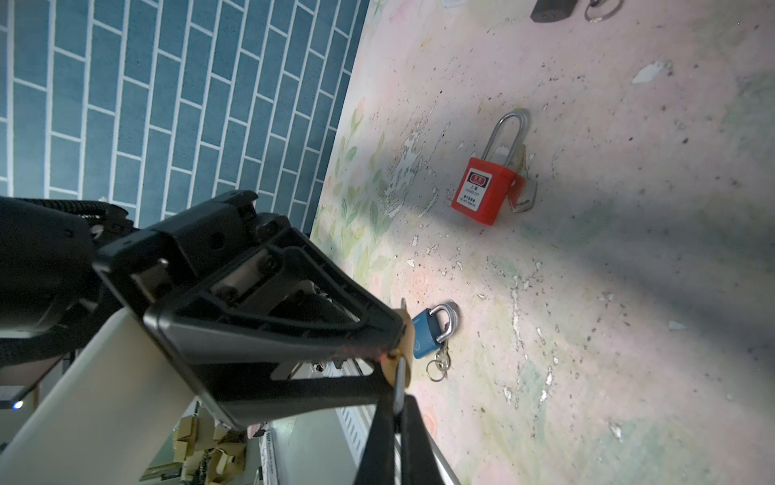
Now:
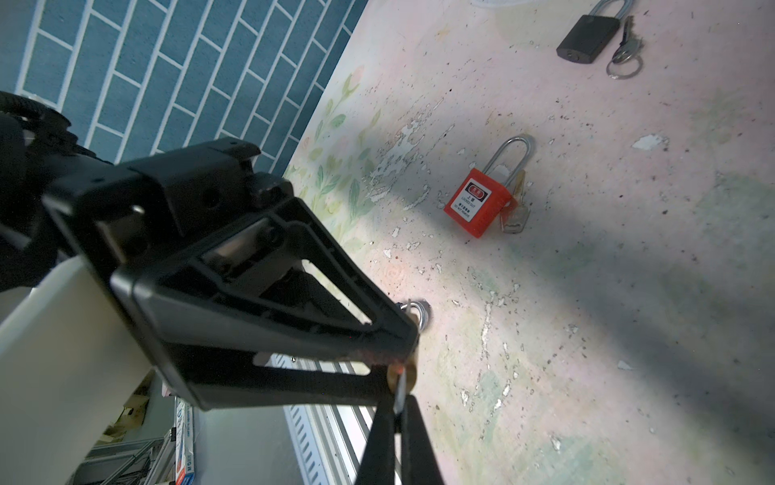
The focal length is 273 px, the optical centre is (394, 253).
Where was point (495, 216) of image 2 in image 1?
[503, 198]
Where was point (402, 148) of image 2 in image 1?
[408, 160]
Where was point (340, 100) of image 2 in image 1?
[350, 134]
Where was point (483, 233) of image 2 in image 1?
[495, 219]
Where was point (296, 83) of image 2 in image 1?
[312, 132]
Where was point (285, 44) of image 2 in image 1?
[297, 102]
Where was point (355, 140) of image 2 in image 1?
[368, 166]
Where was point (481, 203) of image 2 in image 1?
[484, 189]
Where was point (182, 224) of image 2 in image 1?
moved
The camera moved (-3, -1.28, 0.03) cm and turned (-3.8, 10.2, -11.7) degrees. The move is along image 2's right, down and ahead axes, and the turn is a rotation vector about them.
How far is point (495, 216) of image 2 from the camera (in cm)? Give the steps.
Match in image 1: (503, 198)
Lens distortion: small
Without the rotation = (503, 198) rotated by (3.8, -10.2, 11.7) degrees = (461, 200)
Shift in x = 461 - 495 = -34 px
Pixels from centre = 461 - 394 = 67 px
Depth = (focal length × move right - pixels from centre × move ahead) / shift = (273 × (-3) - 67 × 0.03) / (-34) = (-819 - 2.01) / (-34) = -821.01 / (-34) = 24.1 cm
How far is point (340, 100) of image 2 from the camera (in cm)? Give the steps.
Match in image 1: (350, 134)
Lens distortion: small, but non-square pixels can throw off triangulation
Estimated depth ≈ 51.4 cm
